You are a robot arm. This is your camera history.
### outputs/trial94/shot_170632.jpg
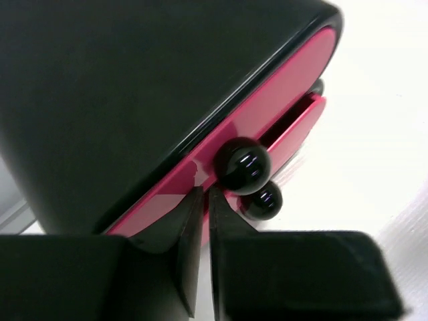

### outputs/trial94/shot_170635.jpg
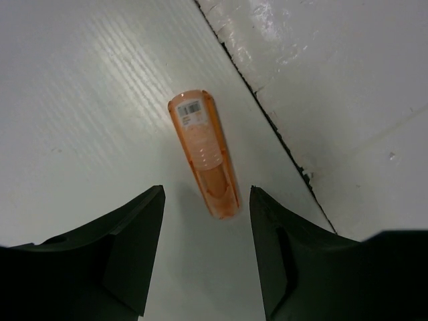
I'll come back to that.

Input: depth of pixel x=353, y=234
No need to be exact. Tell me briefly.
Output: The range from the camera to pixel x=353, y=234 is 180 mm.
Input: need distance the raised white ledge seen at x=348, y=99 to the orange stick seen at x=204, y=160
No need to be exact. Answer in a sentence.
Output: The real-world distance between the raised white ledge seen at x=348, y=99 and the orange stick seen at x=204, y=160 is approximately 98 mm.
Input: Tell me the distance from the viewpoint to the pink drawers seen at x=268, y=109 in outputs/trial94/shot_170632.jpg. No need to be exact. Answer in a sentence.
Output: By my estimate, the pink drawers seen at x=268, y=109 in outputs/trial94/shot_170632.jpg is 137 mm from the camera.
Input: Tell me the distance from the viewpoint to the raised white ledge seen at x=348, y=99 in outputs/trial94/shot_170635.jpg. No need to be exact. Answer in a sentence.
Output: Along the camera's viewing axis, the raised white ledge seen at x=348, y=99 in outputs/trial94/shot_170635.jpg is 163 mm out.
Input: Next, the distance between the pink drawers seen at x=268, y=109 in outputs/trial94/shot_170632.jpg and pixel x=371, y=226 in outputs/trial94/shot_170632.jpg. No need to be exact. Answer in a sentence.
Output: Between the pink drawers seen at x=268, y=109 in outputs/trial94/shot_170632.jpg and pixel x=371, y=226 in outputs/trial94/shot_170632.jpg, the distance is 187 mm.
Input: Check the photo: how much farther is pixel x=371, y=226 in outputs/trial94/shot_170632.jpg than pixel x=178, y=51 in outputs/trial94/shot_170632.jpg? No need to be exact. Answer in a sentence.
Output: With pixel x=178, y=51 in outputs/trial94/shot_170632.jpg set to zero depth, pixel x=371, y=226 in outputs/trial94/shot_170632.jpg sits at 125 mm.
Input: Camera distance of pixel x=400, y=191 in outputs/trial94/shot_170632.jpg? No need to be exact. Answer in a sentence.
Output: The distance between the lens and pixel x=400, y=191 in outputs/trial94/shot_170632.jpg is 254 mm.
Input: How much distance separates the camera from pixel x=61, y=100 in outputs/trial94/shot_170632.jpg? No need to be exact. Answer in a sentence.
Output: Relative to the camera, pixel x=61, y=100 in outputs/trial94/shot_170632.jpg sits at a depth of 131 mm.
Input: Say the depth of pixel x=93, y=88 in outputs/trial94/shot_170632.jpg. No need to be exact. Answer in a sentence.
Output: Relative to the camera, pixel x=93, y=88 in outputs/trial94/shot_170632.jpg sits at a depth of 128 mm.
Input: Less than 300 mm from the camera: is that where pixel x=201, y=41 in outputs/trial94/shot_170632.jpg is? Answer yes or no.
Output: yes
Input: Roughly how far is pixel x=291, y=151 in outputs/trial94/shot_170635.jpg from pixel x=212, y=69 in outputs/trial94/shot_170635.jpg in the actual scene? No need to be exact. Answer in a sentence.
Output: Pixel x=291, y=151 in outputs/trial94/shot_170635.jpg and pixel x=212, y=69 in outputs/trial94/shot_170635.jpg are 72 mm apart.
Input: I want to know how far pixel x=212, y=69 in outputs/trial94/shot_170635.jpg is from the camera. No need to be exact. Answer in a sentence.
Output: The picture puts pixel x=212, y=69 in outputs/trial94/shot_170635.jpg at a depth of 163 mm.
